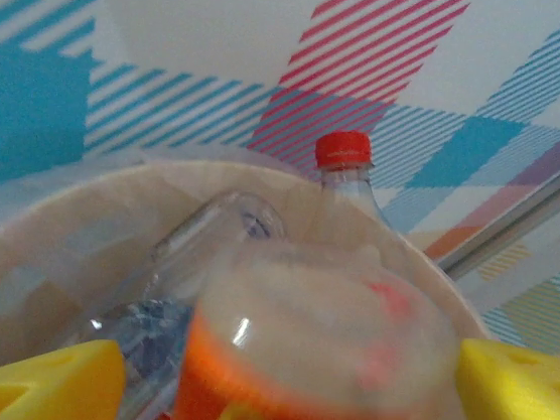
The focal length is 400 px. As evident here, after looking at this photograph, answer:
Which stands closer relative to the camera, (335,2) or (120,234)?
(335,2)

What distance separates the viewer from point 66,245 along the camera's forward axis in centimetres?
17.5

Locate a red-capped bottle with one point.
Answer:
(343,151)

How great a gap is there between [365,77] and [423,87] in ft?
0.165

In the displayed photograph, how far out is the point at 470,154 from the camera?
1.150 ft

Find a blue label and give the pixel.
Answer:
(136, 337)

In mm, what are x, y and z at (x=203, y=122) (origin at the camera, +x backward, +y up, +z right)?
(-207, 46, -40)

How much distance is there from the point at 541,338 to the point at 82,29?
25.10 inches

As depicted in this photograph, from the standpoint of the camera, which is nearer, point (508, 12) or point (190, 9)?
point (190, 9)

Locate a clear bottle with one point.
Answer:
(211,237)

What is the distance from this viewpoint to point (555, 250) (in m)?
0.521

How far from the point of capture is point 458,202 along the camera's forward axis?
1.449ft

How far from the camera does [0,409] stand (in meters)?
0.071

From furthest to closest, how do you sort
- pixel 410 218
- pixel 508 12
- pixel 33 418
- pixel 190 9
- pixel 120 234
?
pixel 410 218 → pixel 508 12 → pixel 120 234 → pixel 190 9 → pixel 33 418

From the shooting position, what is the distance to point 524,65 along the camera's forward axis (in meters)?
0.266

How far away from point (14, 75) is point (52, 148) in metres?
0.041

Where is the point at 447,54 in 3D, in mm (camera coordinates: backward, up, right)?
(-230, 91, 99)

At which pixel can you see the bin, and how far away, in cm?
[70,202], 16.0 cm

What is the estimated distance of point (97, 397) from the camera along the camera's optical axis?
0.269 ft

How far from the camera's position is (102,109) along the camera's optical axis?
17.9 centimetres

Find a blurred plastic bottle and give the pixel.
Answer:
(311, 362)

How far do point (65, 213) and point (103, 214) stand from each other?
18 mm
